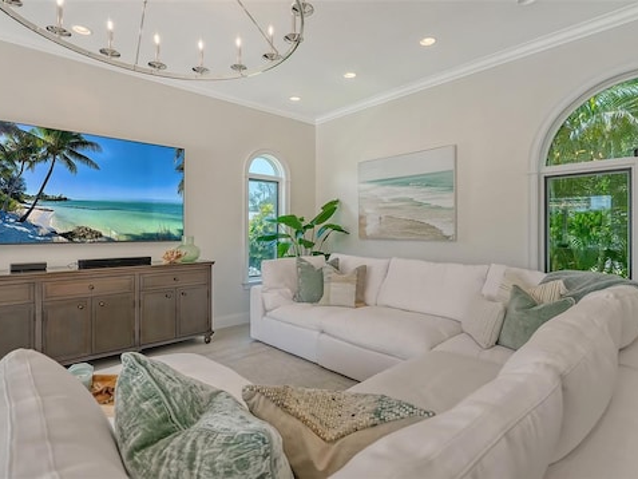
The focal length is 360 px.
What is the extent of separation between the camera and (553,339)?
1.01 m

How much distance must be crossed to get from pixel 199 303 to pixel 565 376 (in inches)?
141

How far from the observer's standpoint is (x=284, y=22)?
2.90 metres

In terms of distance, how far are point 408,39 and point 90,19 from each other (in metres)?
2.62

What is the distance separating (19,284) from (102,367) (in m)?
0.99

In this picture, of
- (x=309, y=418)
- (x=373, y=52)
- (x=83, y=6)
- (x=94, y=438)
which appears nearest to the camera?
(x=94, y=438)

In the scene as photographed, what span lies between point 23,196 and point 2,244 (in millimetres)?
440

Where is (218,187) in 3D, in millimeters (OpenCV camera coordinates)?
(-1247, -644, 4517)

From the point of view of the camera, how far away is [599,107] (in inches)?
121

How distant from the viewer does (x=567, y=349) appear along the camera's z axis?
0.95 meters

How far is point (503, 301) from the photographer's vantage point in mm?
2609

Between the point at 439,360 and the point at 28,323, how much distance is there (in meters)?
3.08

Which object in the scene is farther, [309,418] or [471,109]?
[471,109]

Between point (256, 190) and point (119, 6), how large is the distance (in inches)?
104

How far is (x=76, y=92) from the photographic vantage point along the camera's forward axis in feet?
11.5

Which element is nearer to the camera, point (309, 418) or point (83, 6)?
point (309, 418)

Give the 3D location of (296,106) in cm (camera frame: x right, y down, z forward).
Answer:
(-31, -183, 496)

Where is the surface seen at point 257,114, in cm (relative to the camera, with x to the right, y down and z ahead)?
(-82, -169, 487)

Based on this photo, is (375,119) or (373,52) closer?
(373,52)

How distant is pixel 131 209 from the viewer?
3.80 metres

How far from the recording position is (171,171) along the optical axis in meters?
4.06

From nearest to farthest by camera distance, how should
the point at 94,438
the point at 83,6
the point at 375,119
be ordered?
the point at 94,438 → the point at 83,6 → the point at 375,119

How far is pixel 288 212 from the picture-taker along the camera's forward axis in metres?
5.22
